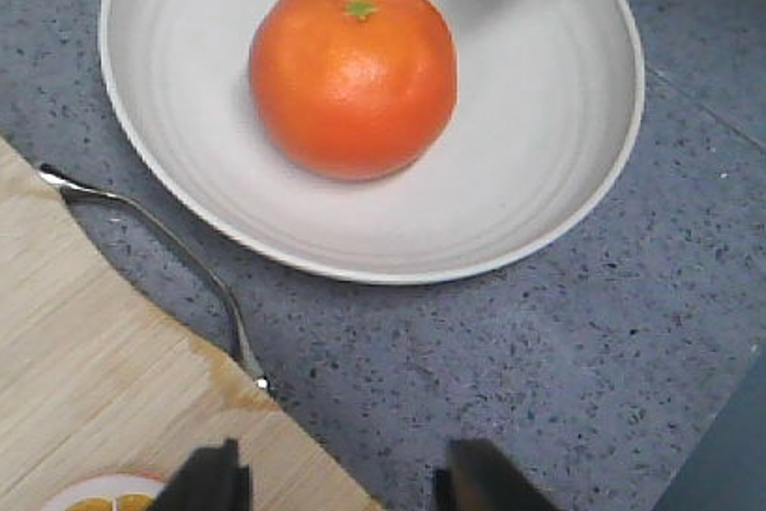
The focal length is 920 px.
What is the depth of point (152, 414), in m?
0.28
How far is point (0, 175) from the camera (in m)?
0.31
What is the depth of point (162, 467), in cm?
27.2
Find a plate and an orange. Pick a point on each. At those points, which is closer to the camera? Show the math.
Plate: at (534, 146), depth ~ 35.4 cm
Orange: at (351, 53), depth ~ 29.4 cm
Compare the depths: 29.4 < 35.4
Answer: orange
